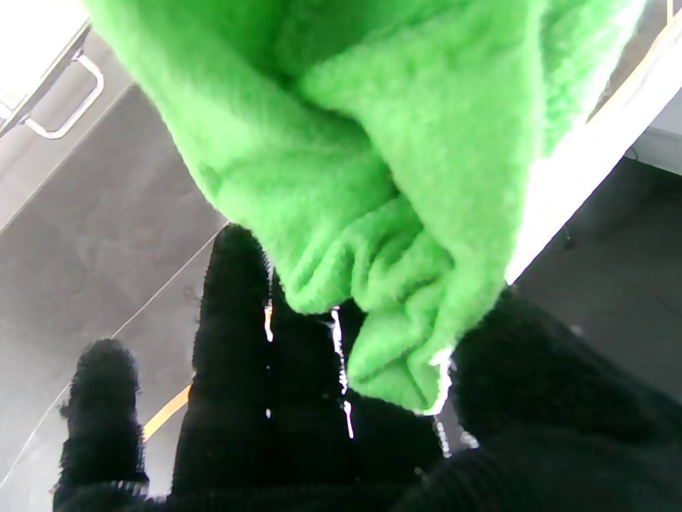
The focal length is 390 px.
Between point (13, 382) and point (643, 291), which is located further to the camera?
point (643, 291)

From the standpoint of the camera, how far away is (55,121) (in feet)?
1.19

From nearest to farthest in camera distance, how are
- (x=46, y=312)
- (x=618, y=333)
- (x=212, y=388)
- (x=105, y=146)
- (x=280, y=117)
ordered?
(x=280, y=117) → (x=212, y=388) → (x=105, y=146) → (x=46, y=312) → (x=618, y=333)

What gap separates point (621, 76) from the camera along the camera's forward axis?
758 mm

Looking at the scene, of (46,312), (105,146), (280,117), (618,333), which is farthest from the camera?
(618,333)

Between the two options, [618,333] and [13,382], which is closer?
[13,382]

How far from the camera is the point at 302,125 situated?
6.9 cm

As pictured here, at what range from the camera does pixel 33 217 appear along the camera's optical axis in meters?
0.39

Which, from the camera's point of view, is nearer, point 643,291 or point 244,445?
point 244,445

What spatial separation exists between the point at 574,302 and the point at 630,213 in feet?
2.05

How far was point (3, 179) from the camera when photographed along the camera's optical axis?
1.199 feet

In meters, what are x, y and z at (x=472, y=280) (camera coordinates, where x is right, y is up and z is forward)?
(0.022, -0.004, 0.069)

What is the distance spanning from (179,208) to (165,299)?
126mm

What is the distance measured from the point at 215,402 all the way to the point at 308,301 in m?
0.04

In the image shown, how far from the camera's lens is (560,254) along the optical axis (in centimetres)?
240.8

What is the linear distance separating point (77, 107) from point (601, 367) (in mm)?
456

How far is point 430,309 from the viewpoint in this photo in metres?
0.07

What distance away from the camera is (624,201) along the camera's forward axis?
238.4 cm

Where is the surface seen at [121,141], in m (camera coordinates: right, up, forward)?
(-0.231, 0.121, 0.391)

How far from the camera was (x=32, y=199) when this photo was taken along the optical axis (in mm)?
383

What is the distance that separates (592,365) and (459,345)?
0.02 m

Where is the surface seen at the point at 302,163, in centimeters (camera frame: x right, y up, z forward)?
(-0.7, 1.8, 7.4)
